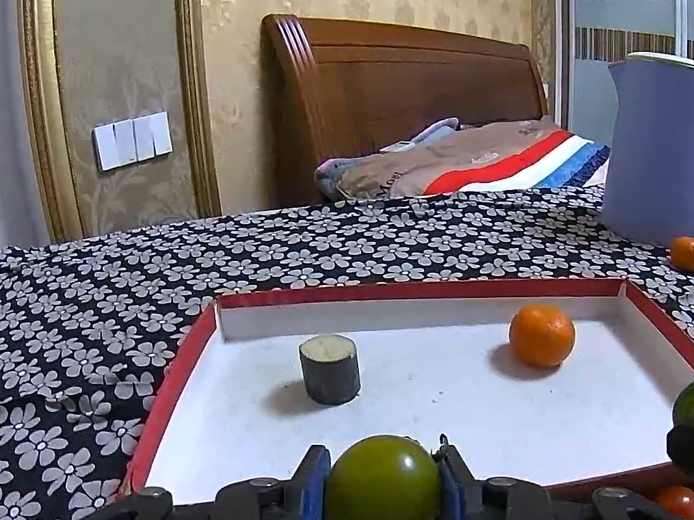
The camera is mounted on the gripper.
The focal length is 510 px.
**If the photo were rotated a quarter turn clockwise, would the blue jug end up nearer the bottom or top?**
bottom

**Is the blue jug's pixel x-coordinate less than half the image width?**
no

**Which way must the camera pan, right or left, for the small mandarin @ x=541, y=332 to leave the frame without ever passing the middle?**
left

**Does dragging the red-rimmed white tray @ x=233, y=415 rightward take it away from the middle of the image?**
no

